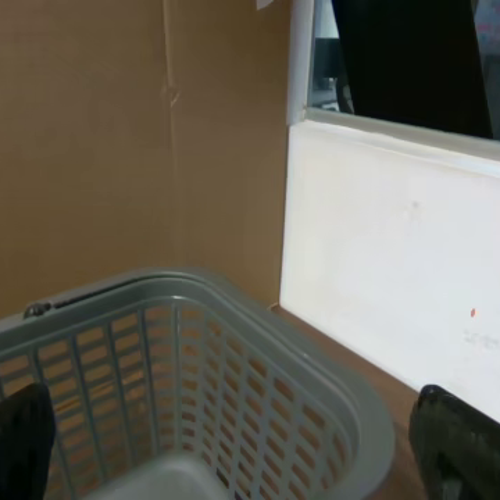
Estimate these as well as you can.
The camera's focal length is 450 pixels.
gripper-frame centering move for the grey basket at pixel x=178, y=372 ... 5.6 centimeters to the left, then 26.6 centimeters down.
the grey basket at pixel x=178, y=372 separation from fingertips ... 41.6 centimeters.
